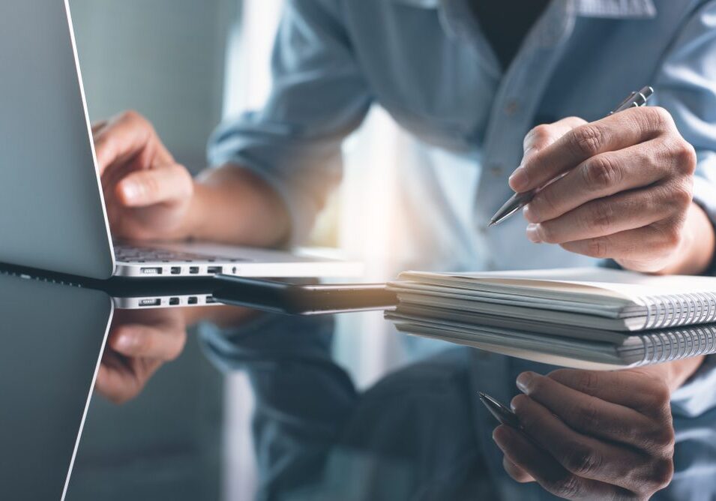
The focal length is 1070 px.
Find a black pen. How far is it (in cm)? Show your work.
Pixel: (529, 195)
Edges: (487, 225), (649, 87)
Apparent size = sqrt((649 - 487)^2 + (225 - 87)^2) = 213 px
Real size ≈ 12.5 cm
Depth = focal length * real size / apparent size = 1070 * 12.5 / 213 = 62.8 cm
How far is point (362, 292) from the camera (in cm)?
69.6
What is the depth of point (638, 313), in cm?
54.6
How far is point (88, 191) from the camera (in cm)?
63.4
